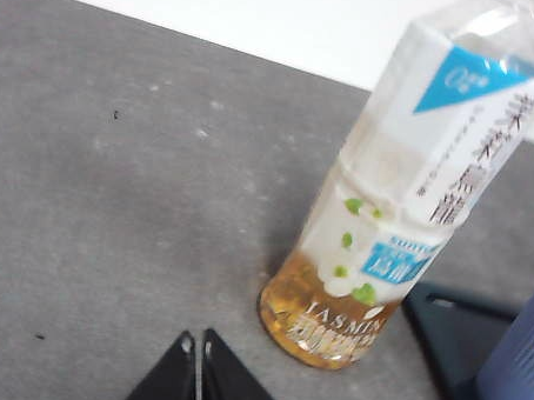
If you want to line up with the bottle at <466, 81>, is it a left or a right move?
right
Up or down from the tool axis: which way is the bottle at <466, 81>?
up
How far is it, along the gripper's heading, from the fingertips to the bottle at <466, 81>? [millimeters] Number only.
99
